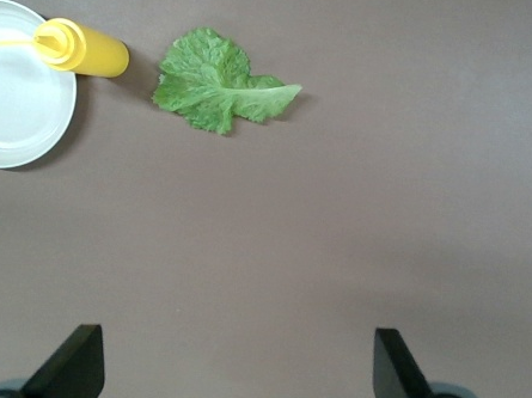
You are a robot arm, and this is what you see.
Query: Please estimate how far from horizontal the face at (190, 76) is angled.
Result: 7°.
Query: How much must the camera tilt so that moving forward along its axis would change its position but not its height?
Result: 78°.
